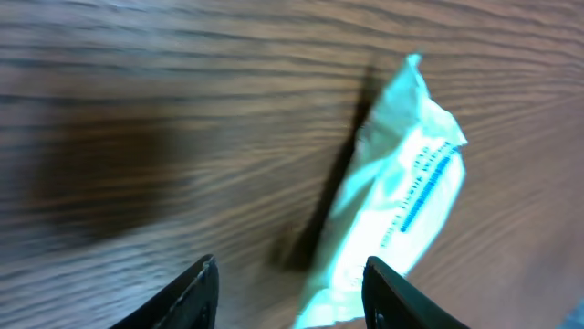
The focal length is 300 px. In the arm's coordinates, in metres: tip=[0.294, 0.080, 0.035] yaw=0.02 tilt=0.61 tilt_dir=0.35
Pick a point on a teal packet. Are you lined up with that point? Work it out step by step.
Teal packet: at (401, 201)
Spot straight below the gripper: (238, 225)
Error right in the picture ≈ 0.059 m
Error up in the picture ≈ 0.011 m
Picture right, in the arm's axes = (cos(yaw), sin(yaw)) = (cos(0.02), sin(0.02)) = (1.000, 0.020)
Picture up, in the arm's axes = (-sin(yaw), cos(yaw)) = (-0.020, 1.000)
Move = error right × picture right + error up × picture up = 0.059 × (1.000, 0.020) + 0.011 × (-0.020, 1.000) = (0.059, 0.012) m
New position = tip + move = (0.294, 0.080) + (0.059, 0.012) = (0.353, 0.092) m
Distance to move = √(0.059² + 0.012²) = 0.060 m
Lined up (within 0.02 m)? 0.060 ≥ 0.02, so no
